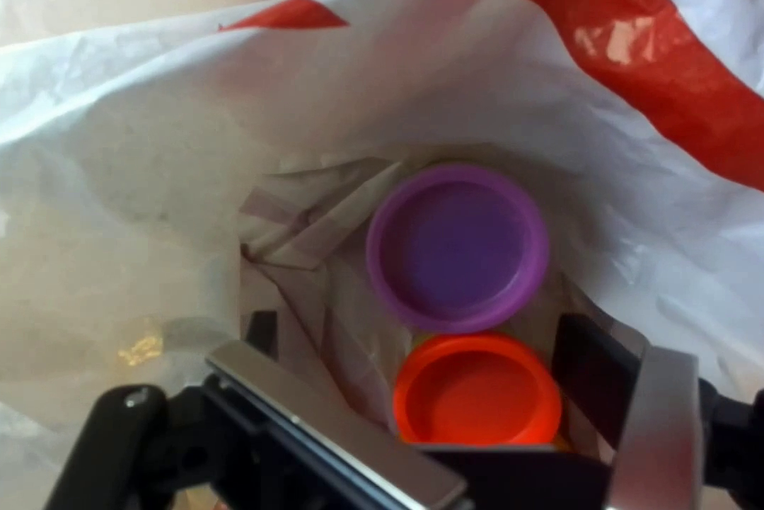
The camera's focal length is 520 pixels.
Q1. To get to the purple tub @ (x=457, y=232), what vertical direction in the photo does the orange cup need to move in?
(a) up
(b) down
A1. (a)

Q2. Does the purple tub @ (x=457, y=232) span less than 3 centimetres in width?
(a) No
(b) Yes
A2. (a)

